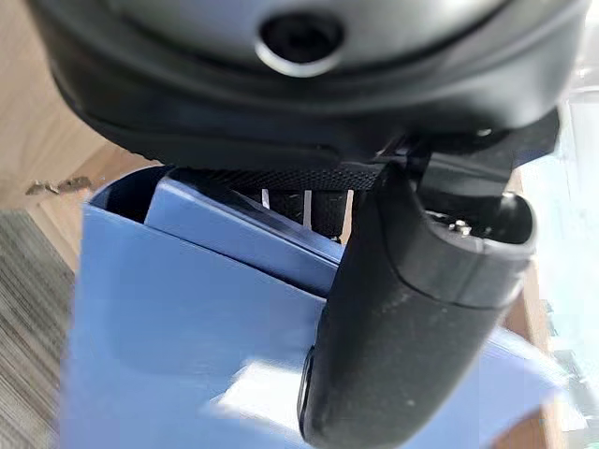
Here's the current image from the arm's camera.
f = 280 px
<question>The surface at (358, 156) closer than 3 cm to the lens?</question>
<answer>No</answer>
<question>does the camera sit more than 20 cm from the surface at (201, 379)</question>
<answer>No</answer>
<question>depth of the surface at (35, 336)
Tell me briefly.</question>
<answer>The surface at (35, 336) sits about 52.1 cm away.</answer>
<question>How much extra distance from the camera does the surface at (252, 336) have compared with the surface at (489, 297)? Tell me briefly.</question>
<answer>5.4 cm farther.</answer>
<question>Based on this photo, what's the distance between the surface at (376, 72) and the surface at (489, 297)? Tell me briefly.</question>
<answer>Around 5.1 cm, point to point.</answer>
<question>How far does the surface at (376, 72) lie from the point of view of this shot? Tell me briefly.</question>
<answer>4.9 cm from the camera.</answer>
<question>Range to the surface at (476, 308)? Tell me briefly.</question>
<answer>It's roughly 6.2 cm from the lens.</answer>
